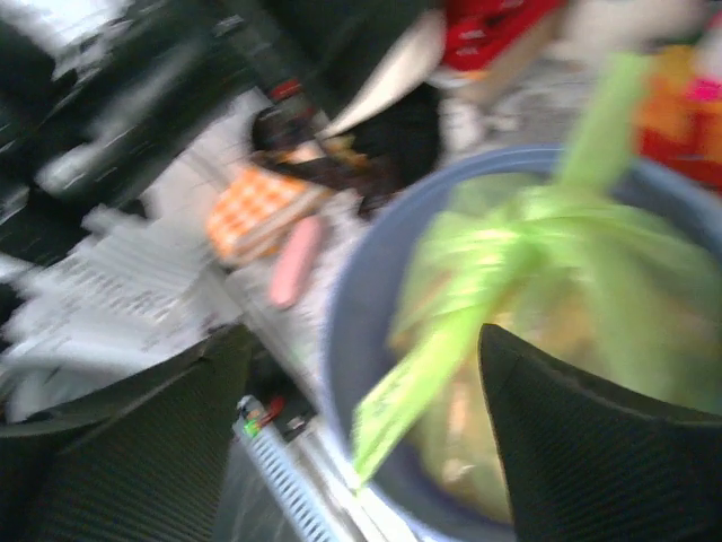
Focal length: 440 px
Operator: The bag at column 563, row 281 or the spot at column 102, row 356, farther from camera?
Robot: The spot at column 102, row 356
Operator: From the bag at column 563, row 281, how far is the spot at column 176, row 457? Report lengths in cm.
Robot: About 20.3 cm
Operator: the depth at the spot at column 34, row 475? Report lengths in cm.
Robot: About 5.4 cm
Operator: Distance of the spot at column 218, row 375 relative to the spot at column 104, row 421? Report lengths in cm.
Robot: About 5.0 cm
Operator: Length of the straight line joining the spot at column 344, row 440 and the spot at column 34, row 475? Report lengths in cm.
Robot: About 23.3 cm
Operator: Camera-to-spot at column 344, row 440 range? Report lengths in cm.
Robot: About 27.3 cm
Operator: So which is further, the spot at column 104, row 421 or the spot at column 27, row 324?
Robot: The spot at column 27, row 324
